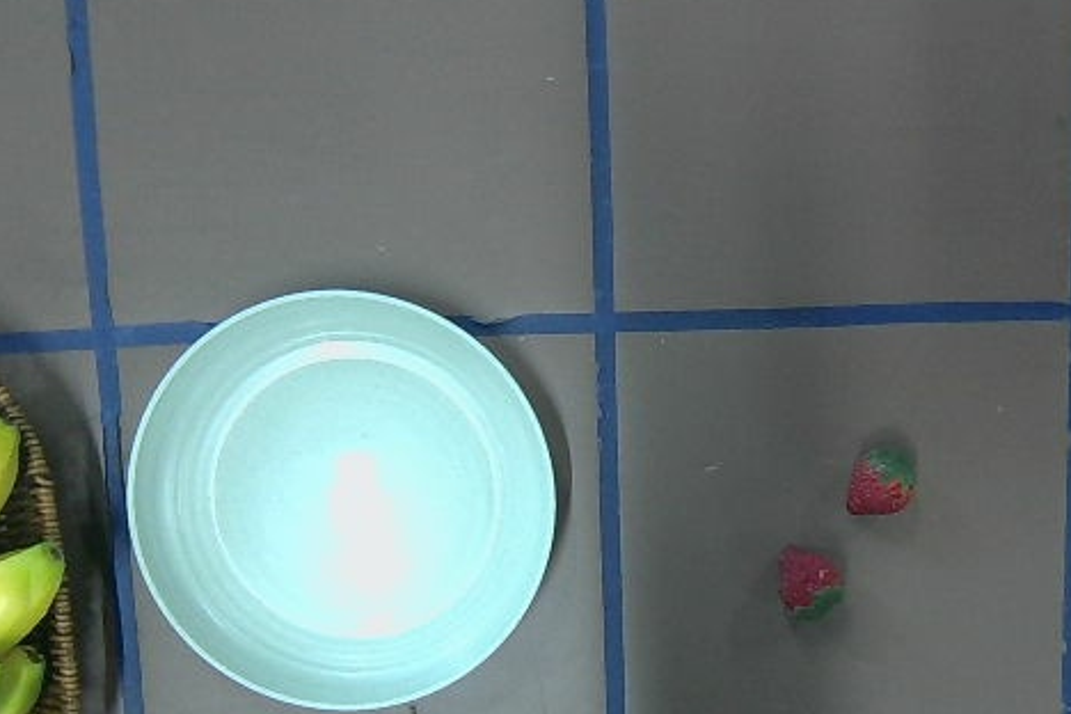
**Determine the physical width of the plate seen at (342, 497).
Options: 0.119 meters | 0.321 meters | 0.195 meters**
0.195 meters

